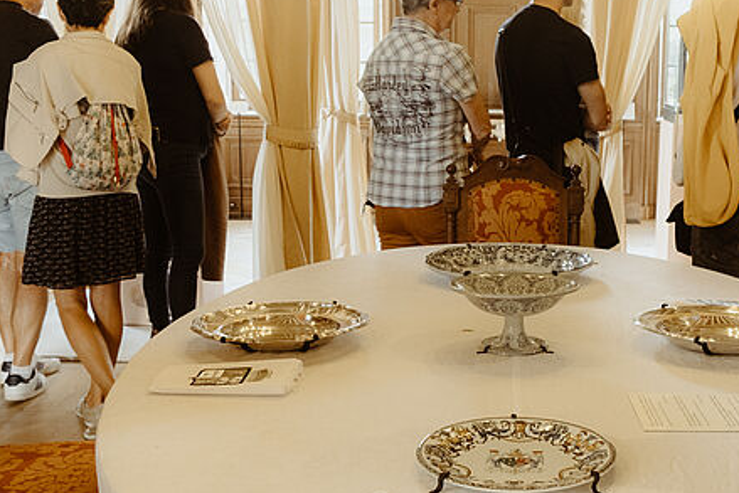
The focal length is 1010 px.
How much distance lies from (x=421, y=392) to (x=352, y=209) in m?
3.46

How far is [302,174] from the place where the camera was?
182 inches

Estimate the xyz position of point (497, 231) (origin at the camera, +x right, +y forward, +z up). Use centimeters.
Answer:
(40, 313, 5)

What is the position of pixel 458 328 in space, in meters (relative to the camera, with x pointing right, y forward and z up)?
(0.18, 2.03, -0.17)

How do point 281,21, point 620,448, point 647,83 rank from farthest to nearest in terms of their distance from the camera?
point 647,83, point 281,21, point 620,448

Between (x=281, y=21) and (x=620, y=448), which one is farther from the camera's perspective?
(x=281, y=21)

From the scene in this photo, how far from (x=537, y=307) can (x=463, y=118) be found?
1785mm

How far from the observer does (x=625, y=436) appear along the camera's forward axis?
4.66ft

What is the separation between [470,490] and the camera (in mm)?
1246

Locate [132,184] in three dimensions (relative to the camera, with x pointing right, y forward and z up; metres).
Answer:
(-0.78, 3.42, 0.21)

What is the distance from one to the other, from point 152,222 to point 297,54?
974 millimetres

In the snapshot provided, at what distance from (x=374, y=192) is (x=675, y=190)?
1.79 m

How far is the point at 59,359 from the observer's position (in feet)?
14.9

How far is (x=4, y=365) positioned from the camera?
164 inches

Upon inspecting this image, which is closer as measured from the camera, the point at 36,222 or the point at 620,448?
the point at 620,448

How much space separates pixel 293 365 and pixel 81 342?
1979 mm

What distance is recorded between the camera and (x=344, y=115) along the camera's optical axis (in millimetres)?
5009

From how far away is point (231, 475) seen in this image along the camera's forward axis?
134 centimetres

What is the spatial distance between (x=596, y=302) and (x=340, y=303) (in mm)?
572

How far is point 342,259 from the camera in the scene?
9.25 ft

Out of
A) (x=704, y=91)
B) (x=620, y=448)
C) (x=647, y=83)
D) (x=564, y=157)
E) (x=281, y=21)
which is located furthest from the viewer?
(x=647, y=83)

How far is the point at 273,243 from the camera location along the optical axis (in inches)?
180

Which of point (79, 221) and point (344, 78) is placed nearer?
point (79, 221)
